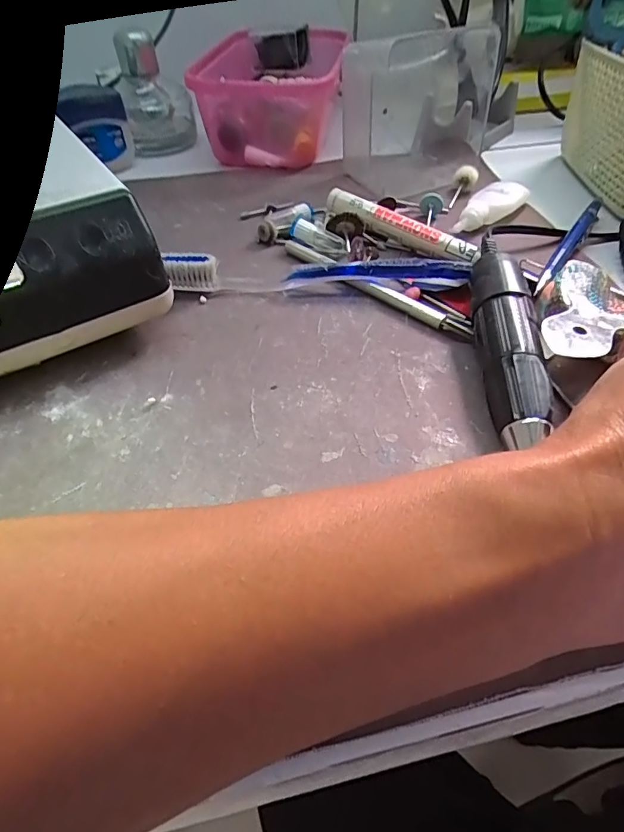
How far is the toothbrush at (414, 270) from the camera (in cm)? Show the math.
Opposite edges: (166, 272), (468, 278)
Actual size across the view ≈ 17.1 cm
Apparent size = √((468 − 166)² + (278 − 272)²) = 302 px
Focal length ≈ 480 px
Distance from the camera = focal length × actual size / apparent size = 480 × 17.1 / 302 = 27.2 cm
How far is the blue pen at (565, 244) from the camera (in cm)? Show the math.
Opposite edges: (601, 203), (534, 290)
Actual size across the view ≈ 6.5 cm
Apparent size = √((601 − 534)² + (290 − 203)²) = 110 px
Distance from the camera = focal length × actual size / apparent size = 480 × 6.5 / 110 = 28.4 cm
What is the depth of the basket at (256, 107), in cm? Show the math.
Opposite edges: (184, 80), (340, 80)
Actual size across the view ≈ 14.2 cm
Apparent size = 340 − 184 = 156 px
Distance from the camera = focal length × actual size / apparent size = 480 × 14.2 / 156 = 43.7 cm
